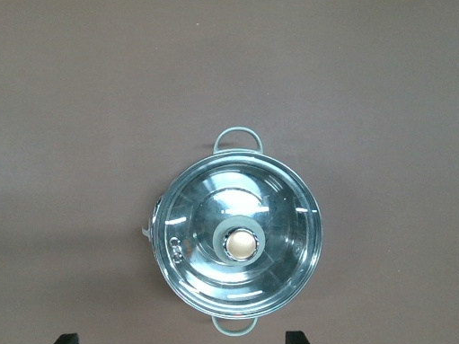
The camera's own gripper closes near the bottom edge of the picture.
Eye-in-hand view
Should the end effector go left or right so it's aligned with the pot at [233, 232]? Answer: Right
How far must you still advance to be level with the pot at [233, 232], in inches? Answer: Roughly 11.1 in
